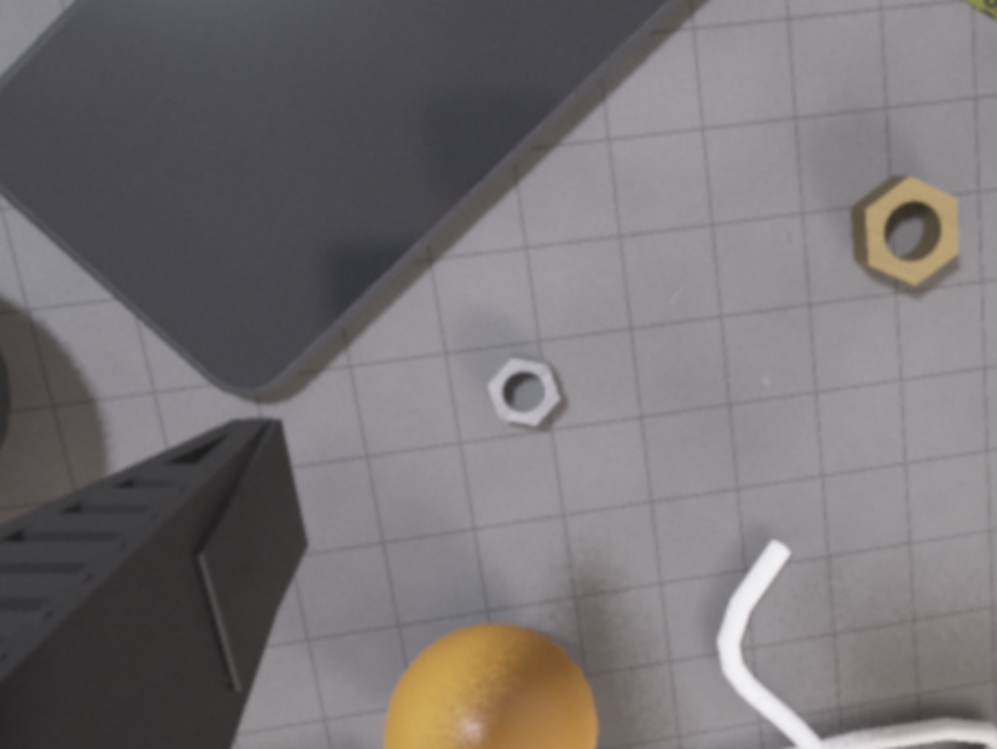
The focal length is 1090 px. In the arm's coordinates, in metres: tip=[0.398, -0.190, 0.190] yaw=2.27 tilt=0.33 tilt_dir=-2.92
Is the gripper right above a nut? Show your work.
Nut: pixel (523, 411)
Spot straight below the gripper: (620, 312)
Gap right in the image ≈ -0.020 m
Gap up in the image ≈ -0.019 m
Image right, in the arm's axes = (cos(yaw), sin(yaw)) = (cos(2.27), sin(2.27)) = (-0.644, 0.765)
Image up, in the arm's axes = (-sin(yaw), cos(yaw)) = (-0.765, -0.644)
Move = gap right × image right + gap up × image up = -0.020 × (-0.644, 0.765) + (-0.019) × (-0.765, -0.644) = (0.027, -0.003) m
Goal = tip + move = (0.398, -0.190) + (0.027, -0.003) = (0.425, -0.193) m
Distance to move = √(0.027² + (-0.003)²) = 0.027 m
Lined up (within 0.02 m)? 0.027 ≥ 0.02, so no
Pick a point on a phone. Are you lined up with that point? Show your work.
Phone: pixel (324, 87)
Spot straight below the gripper: (620, 312)
Gap right in the image ≈ -0.055 m
Gap up in the image ≈ 0.045 m
Image right, in the arm's axes = (cos(yaw), sin(yaw)) = (cos(2.27), sin(2.27)) = (-0.644, 0.765)
Image up, in the arm's axes = (-sin(yaw), cos(yaw)) = (-0.765, -0.644)
Move = gap right × image right + gap up × image up = -0.055 × (-0.644, 0.765) + 0.045 × (-0.765, -0.644) = (0.001, -0.071) m
Goal = tip + move = (0.398, -0.190) + (0.001, -0.071) = (0.399, -0.261) m
Distance to move = √(0.001² + (-0.071)²) = 0.071 m
Lined up (within 0.02 m)? 0.071 ≥ 0.02, so no
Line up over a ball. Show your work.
Ball: pixel (490, 732)
Spot straight below the gripper: (620, 312)
Gap right in the image ≈ -0.029 m
Gap up in the image ≈ -0.072 m
Image right, in the arm's axes = (cos(yaw), sin(yaw)) = (cos(2.27), sin(2.27)) = (-0.644, 0.765)
Image up, in the arm's axes = (-sin(yaw), cos(yaw)) = (-0.765, -0.644)
Move = gap right × image right + gap up × image up = -0.029 × (-0.644, 0.765) + (-0.072) × (-0.765, -0.644) = (0.074, 0.024) m
Goal = tip + move = (0.398, -0.190) + (0.074, 0.024) = (0.472, -0.166) m
Distance to move = √(0.074² + 0.024²) = 0.078 m
Already lined up (within 0.02 m)? 0.078 ≥ 0.02, so no
